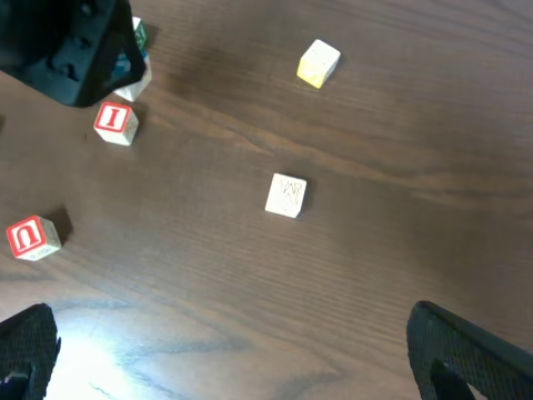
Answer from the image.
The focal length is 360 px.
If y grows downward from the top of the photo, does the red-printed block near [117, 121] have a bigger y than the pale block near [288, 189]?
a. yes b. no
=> b
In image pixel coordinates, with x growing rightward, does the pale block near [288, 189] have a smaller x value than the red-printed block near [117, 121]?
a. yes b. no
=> b
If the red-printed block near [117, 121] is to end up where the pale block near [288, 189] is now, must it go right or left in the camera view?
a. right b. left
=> a
